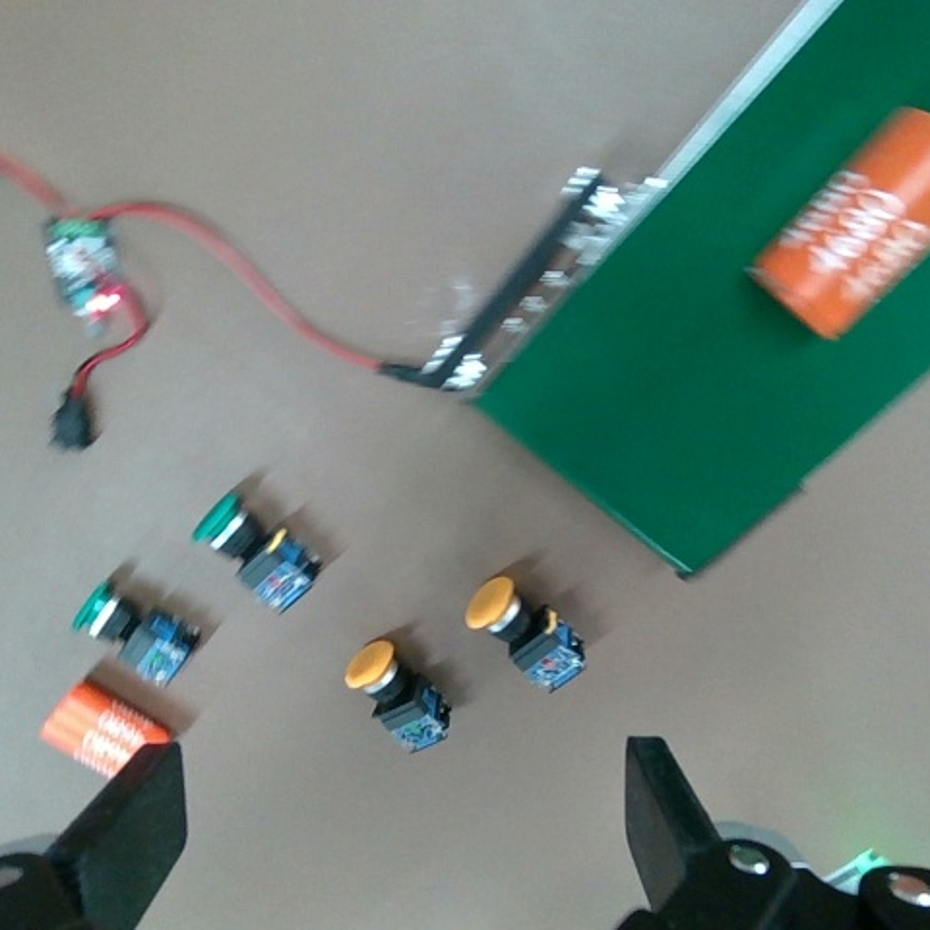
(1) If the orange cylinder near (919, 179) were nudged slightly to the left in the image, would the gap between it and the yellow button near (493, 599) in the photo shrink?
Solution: Yes
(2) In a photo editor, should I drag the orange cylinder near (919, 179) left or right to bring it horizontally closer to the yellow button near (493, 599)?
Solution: Left
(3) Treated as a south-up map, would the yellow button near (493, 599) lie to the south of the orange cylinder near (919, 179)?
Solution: No
